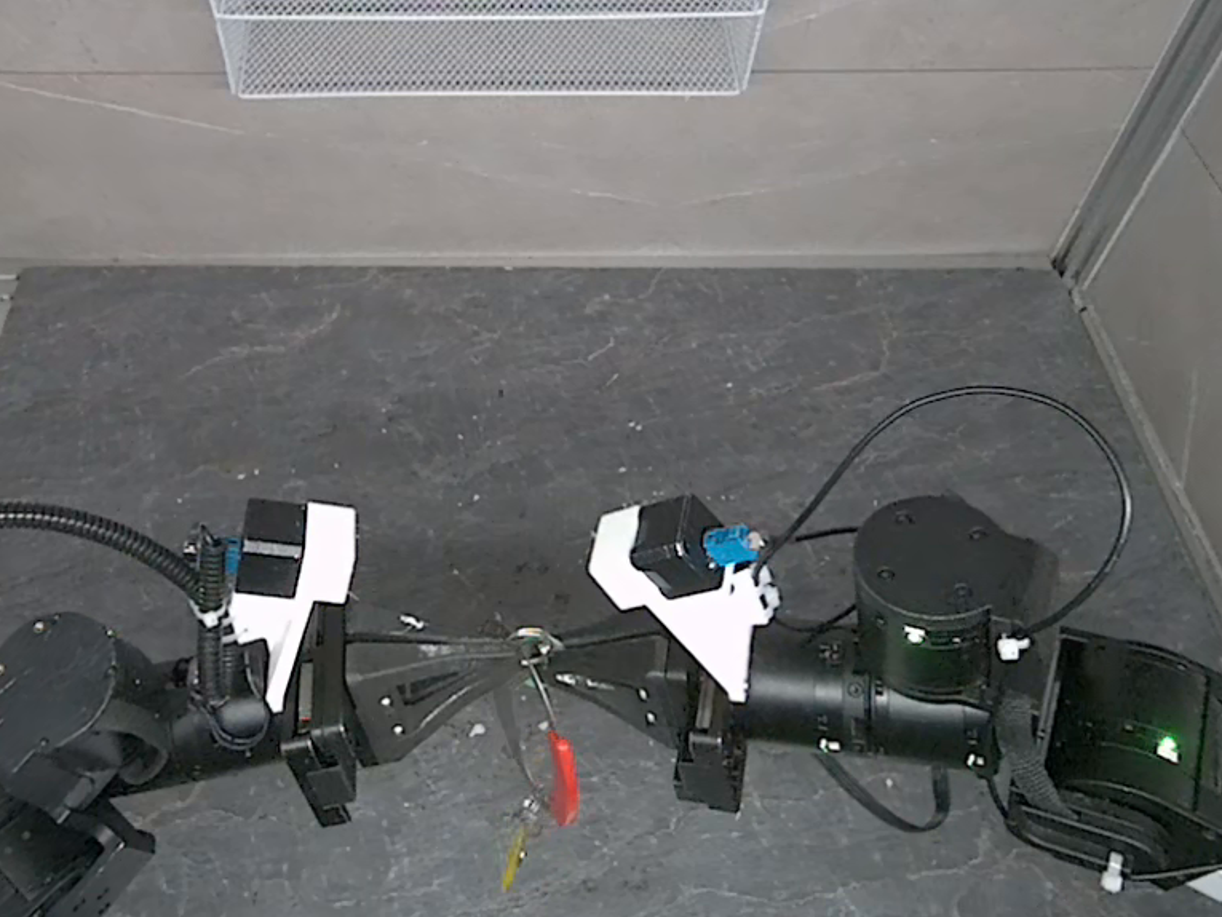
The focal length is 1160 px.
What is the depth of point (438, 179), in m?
1.182
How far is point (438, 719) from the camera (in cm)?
54.4
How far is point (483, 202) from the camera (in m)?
1.203
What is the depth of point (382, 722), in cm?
52.2
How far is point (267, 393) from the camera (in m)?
1.125
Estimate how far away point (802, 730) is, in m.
0.493
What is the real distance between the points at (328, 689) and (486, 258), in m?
0.790
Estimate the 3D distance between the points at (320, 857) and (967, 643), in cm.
58.0
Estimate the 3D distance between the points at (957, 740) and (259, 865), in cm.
56.0
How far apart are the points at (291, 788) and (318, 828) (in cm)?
3.8
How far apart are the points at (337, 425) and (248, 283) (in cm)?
21.3
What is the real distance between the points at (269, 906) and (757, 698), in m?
0.493
